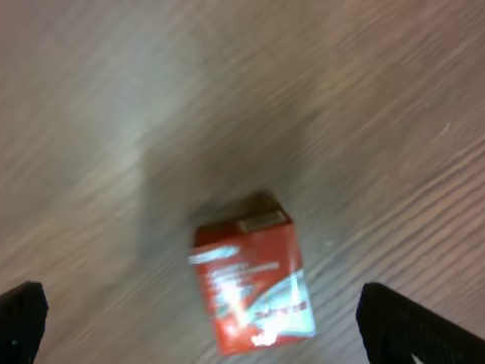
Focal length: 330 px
- pointing line of jaws within 4 centimetres of the red box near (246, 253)
(Y/N)
- N
